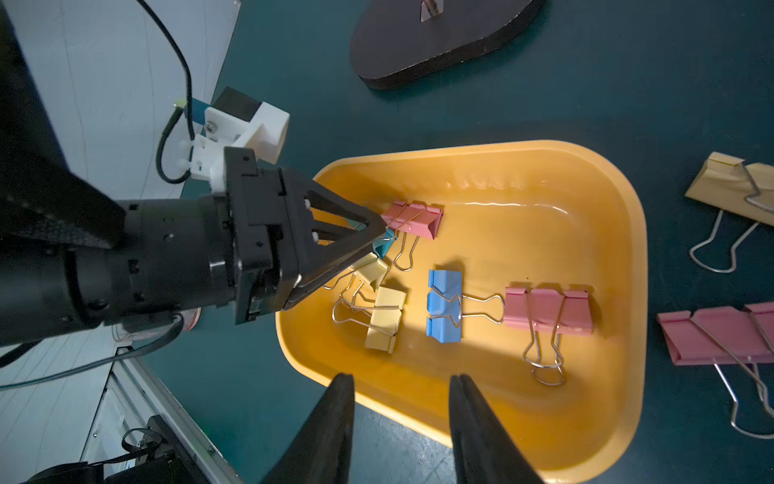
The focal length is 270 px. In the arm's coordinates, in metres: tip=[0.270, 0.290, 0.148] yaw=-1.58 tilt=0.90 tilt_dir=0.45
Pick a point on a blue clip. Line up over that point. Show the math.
Blue clip: pixel (444, 305)
Where the gripper would land: (480, 359)
Offset right in the picture ~ -0.020 m
Offset up in the picture ~ 0.038 m
Picture right, in the arm's axes = (cos(yaw), sin(yaw)) = (cos(-1.58), sin(-1.58)) = (-0.009, -1.000)
Picture up, in the arm's axes = (-sin(yaw), cos(yaw)) = (1.000, -0.009)
Move = offset right * picture right + offset up * picture up = -0.020 * (-0.009, -1.000) + 0.038 * (1.000, -0.009) = (0.038, 0.020) m
New position = tip + move = (0.270, 0.290) + (0.038, 0.020) = (0.308, 0.310) m
Length of the move = sqrt(0.038**2 + 0.020**2) = 0.043 m
Already lined up (within 0.02 m)? 0.043 >= 0.02, so no
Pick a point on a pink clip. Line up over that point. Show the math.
Pink clip: pixel (415, 219)
Where the gripper would land: (480, 359)
Offset right in the picture ~ -0.044 m
Offset up in the picture ~ 0.111 m
Picture right, in the arm's axes = (cos(yaw), sin(yaw)) = (cos(-1.58), sin(-1.58)) = (-0.009, -1.000)
Picture up, in the arm's axes = (-sin(yaw), cos(yaw)) = (1.000, -0.009)
Move = offset right * picture right + offset up * picture up = -0.044 * (-0.009, -1.000) + 0.111 * (1.000, -0.009) = (0.111, 0.043) m
New position = tip + move = (0.270, 0.290) + (0.111, 0.043) = (0.381, 0.333) m
Length of the move = sqrt(0.111**2 + 0.043**2) = 0.119 m
Already lined up (within 0.02 m)? 0.119 >= 0.02, so no
